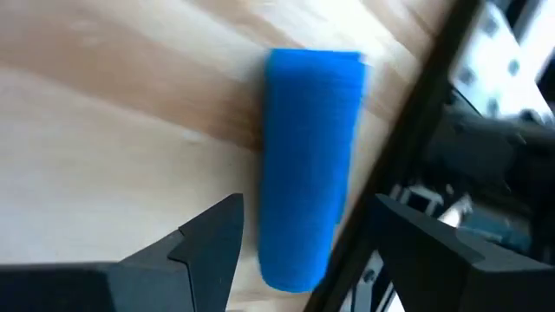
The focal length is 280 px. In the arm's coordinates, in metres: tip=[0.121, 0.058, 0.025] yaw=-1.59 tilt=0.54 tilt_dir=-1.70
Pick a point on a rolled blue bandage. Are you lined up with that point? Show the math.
Rolled blue bandage: at (310, 165)
Where the gripper would land: (297, 195)
Gap right in the image ≈ 0.005 m
Gap up in the image ≈ 0.014 m
Image right, in the arm's axes = (cos(yaw), sin(yaw)) = (cos(-1.59), sin(-1.59)) = (-0.019, -1.000)
Image up, in the arm's axes = (-sin(yaw), cos(yaw)) = (1.000, -0.019)
Move = gap right * image right + gap up * image up = 0.005 * (-0.019, -1.000) + 0.014 * (1.000, -0.019) = (0.014, -0.005) m
Goal = tip + move = (0.121, 0.058) + (0.014, -0.005) = (0.135, 0.053) m
Length of the move = sqrt(0.014^2 + (-0.005)^2) = 0.015 m
Lined up (within 0.02 m)? 0.015 < 0.02, so yes
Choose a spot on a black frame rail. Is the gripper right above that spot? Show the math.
Black frame rail: at (408, 130)
Where the gripper would land: (297, 195)
Gap right in the image ≈ 0.099 m
Gap up in the image ≈ 0.006 m
Image right, in the arm's axes = (cos(yaw), sin(yaw)) = (cos(-1.59), sin(-1.59)) = (-0.019, -1.000)
Image up, in the arm's axes = (-sin(yaw), cos(yaw)) = (1.000, -0.019)
Move = gap right * image right + gap up * image up = 0.099 * (-0.019, -1.000) + 0.006 * (1.000, -0.019) = (0.004, -0.099) m
Goal = tip + move = (0.121, 0.058) + (0.004, -0.099) = (0.125, -0.041) m
Length of the move = sqrt(0.004^2 + (-0.099)^2) = 0.099 m
Lined up (within 0.02 m)? 0.099 >= 0.02, so no
